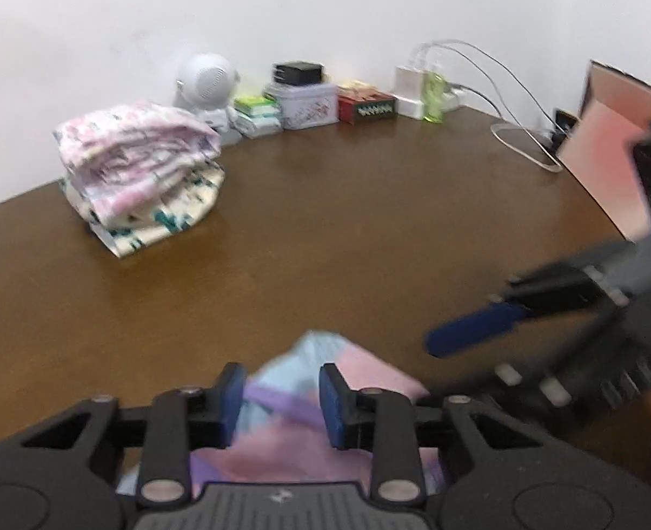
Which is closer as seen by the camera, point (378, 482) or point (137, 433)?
point (378, 482)

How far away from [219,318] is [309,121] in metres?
0.427

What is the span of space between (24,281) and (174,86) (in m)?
0.365

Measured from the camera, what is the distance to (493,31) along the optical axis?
0.849 metres

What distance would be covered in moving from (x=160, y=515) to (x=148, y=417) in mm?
43

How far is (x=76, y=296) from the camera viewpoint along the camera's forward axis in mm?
278

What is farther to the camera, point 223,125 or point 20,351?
point 223,125

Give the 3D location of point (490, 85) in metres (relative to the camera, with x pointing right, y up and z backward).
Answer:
(0.452, 0.478, -0.941)

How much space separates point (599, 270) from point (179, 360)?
252mm

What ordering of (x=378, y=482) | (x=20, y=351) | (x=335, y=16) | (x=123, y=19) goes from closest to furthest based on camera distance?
1. (x=378, y=482)
2. (x=20, y=351)
3. (x=123, y=19)
4. (x=335, y=16)

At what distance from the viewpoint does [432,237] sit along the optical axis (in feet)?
1.190

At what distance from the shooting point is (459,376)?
0.236m

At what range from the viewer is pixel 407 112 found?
26.60 inches

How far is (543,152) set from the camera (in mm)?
603

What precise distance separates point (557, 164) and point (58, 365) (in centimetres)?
69.4

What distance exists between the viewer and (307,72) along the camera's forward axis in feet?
1.872

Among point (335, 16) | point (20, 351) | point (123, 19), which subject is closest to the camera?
point (20, 351)

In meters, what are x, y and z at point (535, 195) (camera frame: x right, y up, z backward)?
(0.268, 0.089, -0.458)

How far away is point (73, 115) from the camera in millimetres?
447

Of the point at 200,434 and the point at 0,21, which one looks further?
the point at 0,21

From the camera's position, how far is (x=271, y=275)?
0.308 m

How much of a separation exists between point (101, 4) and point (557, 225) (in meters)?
0.630

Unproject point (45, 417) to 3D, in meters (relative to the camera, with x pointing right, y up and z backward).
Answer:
(-0.170, -0.093, -0.189)
